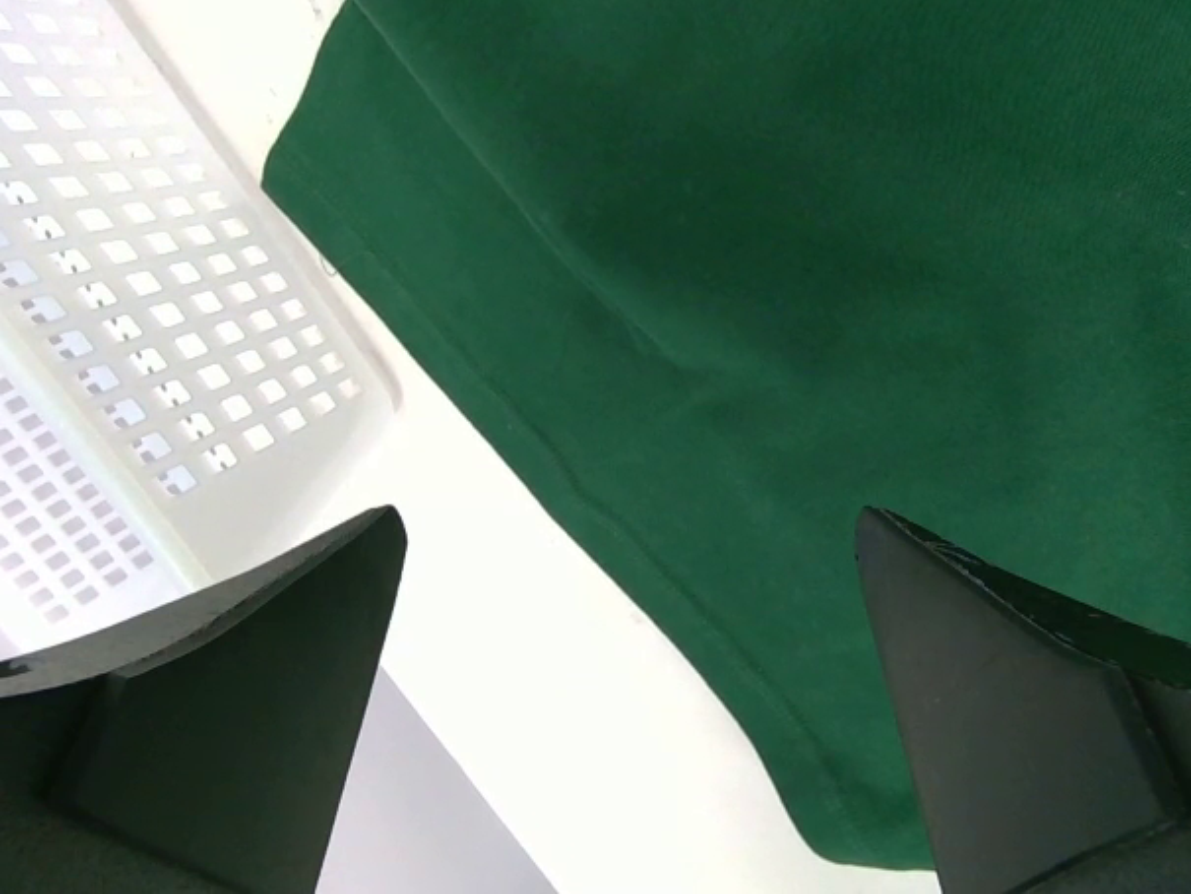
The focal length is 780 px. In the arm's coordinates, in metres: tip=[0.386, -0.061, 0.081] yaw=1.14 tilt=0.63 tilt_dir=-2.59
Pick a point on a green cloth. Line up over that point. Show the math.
Green cloth: at (768, 243)
Spot straight below the gripper: (759, 387)
Offset right in the image ≈ -0.001 m
Offset up in the image ≈ 0.037 m
Image right, in the arm's axes = (cos(yaw), sin(yaw)) = (cos(1.14), sin(1.14)) = (0.418, 0.909)
Image up, in the arm's axes = (-sin(yaw), cos(yaw)) = (-0.909, 0.418)
Move = offset right * image right + offset up * image up = -0.001 * (0.418, 0.909) + 0.037 * (-0.909, 0.418) = (-0.034, 0.015) m
New position = tip + move = (0.386, -0.061) + (-0.034, 0.015) = (0.352, -0.046) m
Distance to move = sqrt((-0.034)^2 + 0.015^2) = 0.037 m
Already lined up (within 0.02 m)? 0.037 >= 0.02, so no
